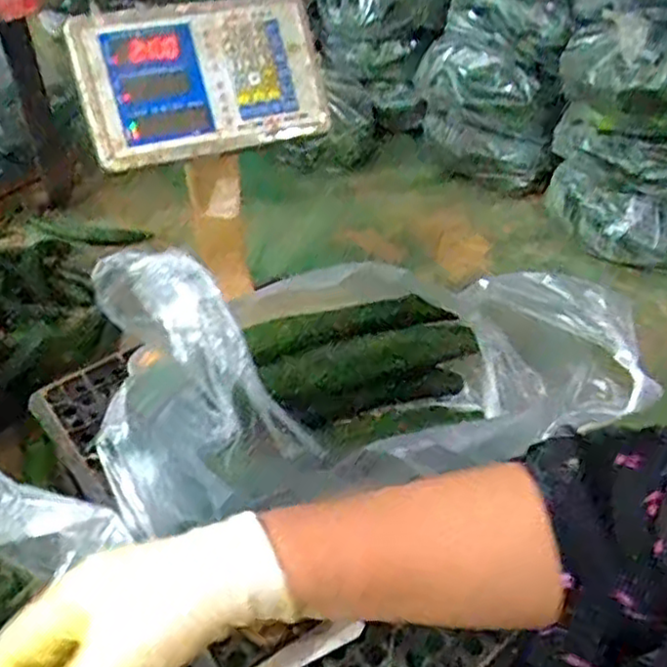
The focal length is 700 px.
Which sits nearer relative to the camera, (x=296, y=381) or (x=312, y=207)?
(x=296, y=381)

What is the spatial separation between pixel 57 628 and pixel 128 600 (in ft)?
0.12

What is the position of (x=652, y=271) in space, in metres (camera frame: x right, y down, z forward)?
(0.676, -0.130, 1.471)

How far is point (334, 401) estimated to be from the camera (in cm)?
69.0

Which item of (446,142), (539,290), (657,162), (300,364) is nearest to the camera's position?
(539,290)

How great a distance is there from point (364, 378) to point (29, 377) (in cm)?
68.5

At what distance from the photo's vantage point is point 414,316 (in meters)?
0.70

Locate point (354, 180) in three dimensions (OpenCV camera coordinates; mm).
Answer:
(40, -299, 1361)

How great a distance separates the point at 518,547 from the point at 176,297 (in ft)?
0.70

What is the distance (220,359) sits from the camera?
347 mm

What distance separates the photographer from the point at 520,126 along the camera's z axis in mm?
1453

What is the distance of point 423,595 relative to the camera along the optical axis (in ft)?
1.18

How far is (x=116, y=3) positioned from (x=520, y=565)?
6.612 ft

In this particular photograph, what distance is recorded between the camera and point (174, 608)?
340mm

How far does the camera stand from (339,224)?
4.649 feet

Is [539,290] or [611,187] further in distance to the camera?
[611,187]

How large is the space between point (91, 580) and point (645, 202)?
1327mm

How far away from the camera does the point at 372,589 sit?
14.03 inches

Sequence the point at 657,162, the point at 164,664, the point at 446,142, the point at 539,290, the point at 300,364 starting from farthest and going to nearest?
1. the point at 446,142
2. the point at 657,162
3. the point at 300,364
4. the point at 539,290
5. the point at 164,664

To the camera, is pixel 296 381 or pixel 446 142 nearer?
pixel 296 381

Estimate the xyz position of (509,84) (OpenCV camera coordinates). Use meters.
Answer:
(0.370, -0.524, 1.464)

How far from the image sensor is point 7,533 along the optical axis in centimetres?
57.2

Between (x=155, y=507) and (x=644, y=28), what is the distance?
43.37 inches
